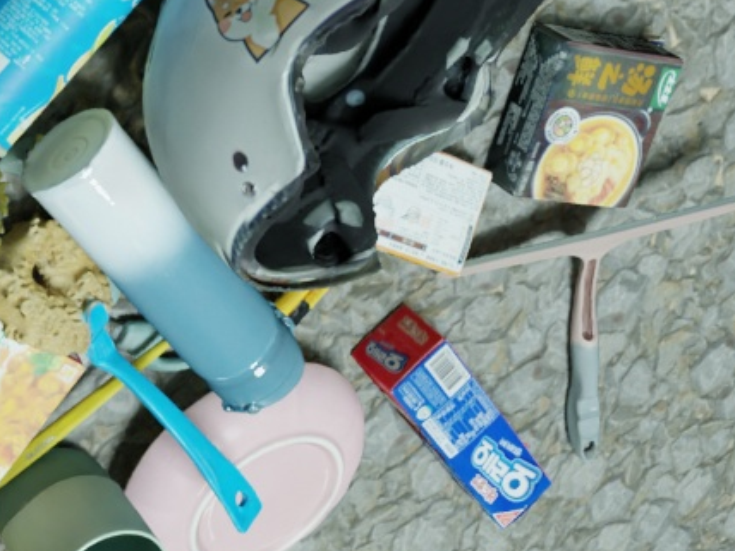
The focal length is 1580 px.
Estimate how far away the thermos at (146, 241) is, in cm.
92.7
